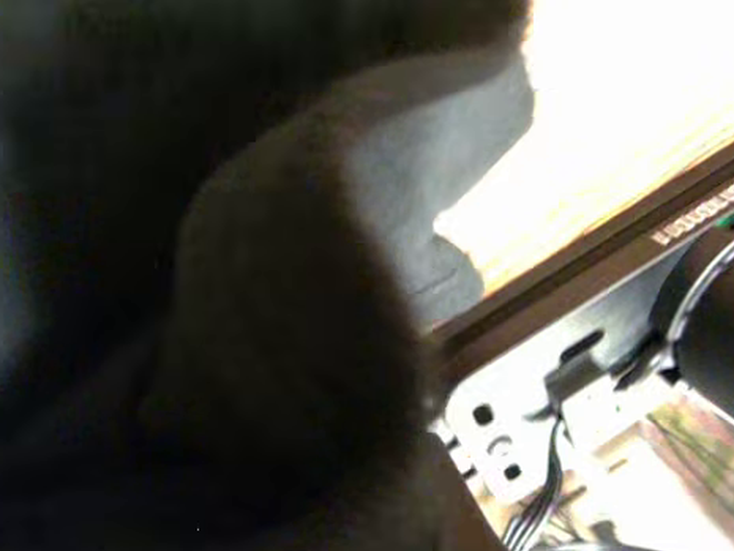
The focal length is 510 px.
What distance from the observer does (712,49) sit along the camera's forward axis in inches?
5.67

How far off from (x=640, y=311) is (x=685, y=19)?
0.277 ft

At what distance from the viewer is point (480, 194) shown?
0.140 meters

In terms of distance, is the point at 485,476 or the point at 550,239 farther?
the point at 485,476

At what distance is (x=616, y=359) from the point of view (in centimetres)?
13.6

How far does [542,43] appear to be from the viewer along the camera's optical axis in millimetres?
127

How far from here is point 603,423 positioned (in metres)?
0.162

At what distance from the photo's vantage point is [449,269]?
0.140 metres

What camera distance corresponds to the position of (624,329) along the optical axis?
0.131 m

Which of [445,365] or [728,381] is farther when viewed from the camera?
[445,365]

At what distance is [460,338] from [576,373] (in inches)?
1.47

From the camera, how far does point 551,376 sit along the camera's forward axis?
0.502ft

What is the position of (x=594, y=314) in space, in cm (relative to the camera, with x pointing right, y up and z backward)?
(6.5, -1.1, -14.2)

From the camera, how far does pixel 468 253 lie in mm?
144

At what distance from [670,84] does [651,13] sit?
0.023 m

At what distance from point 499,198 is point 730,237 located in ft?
0.198

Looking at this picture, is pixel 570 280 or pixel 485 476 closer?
pixel 570 280

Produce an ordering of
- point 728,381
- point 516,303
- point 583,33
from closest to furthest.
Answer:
1. point 728,381
2. point 583,33
3. point 516,303

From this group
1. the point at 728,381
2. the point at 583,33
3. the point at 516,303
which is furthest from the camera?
the point at 516,303

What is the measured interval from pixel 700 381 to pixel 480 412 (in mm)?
61

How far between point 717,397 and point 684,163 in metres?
0.077

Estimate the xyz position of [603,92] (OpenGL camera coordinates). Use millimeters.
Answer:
(67, 52, -139)

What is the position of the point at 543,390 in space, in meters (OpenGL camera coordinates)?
(0.055, -0.036, -0.155)
